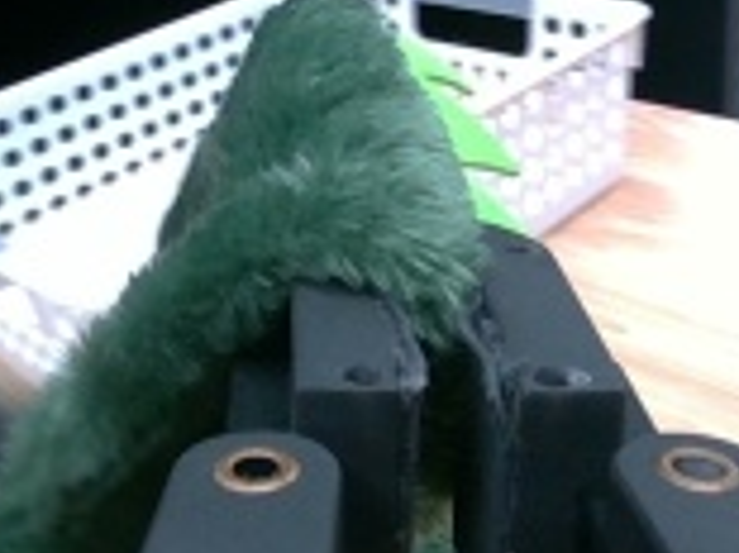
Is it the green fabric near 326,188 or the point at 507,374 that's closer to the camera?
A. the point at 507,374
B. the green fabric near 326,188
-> A
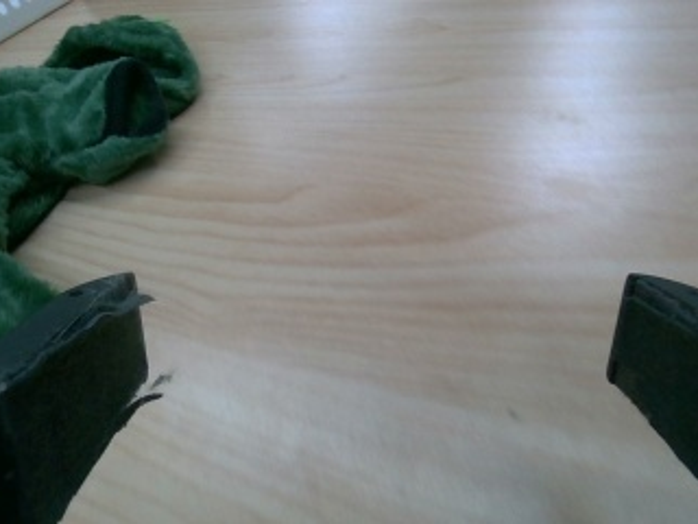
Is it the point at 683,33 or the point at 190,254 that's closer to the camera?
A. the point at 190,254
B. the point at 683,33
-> A
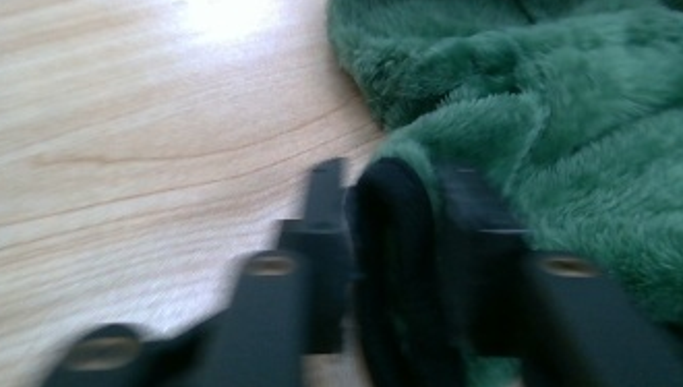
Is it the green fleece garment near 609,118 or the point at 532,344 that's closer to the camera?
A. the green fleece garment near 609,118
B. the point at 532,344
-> B
